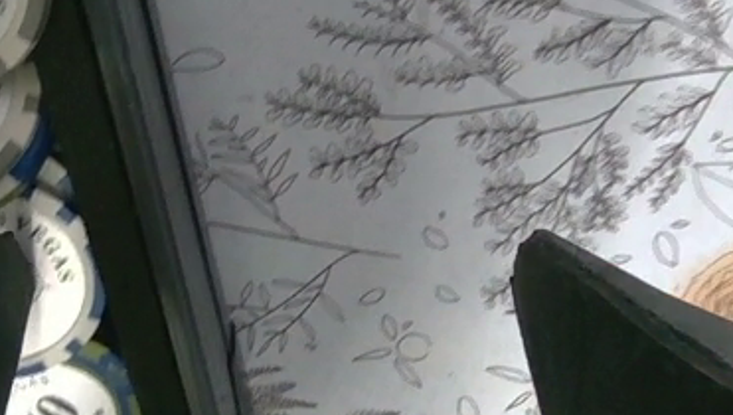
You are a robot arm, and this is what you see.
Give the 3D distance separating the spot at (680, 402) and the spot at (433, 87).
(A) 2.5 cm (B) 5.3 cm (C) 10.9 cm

(C)

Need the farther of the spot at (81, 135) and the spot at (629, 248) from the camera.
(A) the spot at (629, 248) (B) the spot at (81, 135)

(A)

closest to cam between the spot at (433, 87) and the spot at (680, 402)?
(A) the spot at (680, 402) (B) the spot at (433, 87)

(A)

